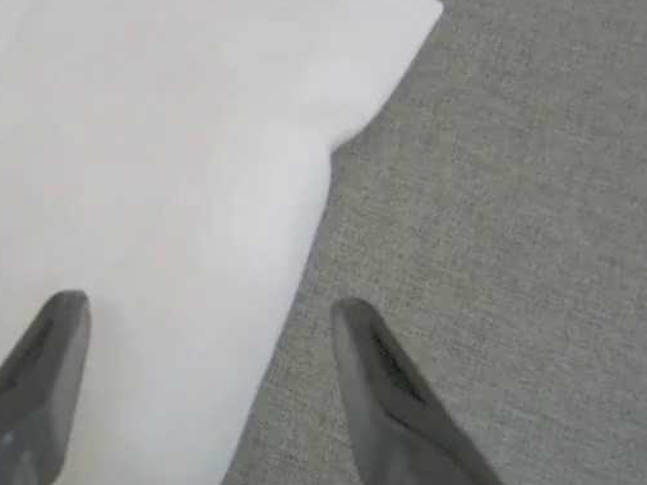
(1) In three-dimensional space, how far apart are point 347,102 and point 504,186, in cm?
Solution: 4.7 cm
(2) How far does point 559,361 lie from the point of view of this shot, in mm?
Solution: 164 mm
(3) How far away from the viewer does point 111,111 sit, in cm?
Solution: 14.6 cm
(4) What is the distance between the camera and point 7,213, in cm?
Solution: 13.6 cm
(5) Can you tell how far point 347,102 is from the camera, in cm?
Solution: 15.8 cm
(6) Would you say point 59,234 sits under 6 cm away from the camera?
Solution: No
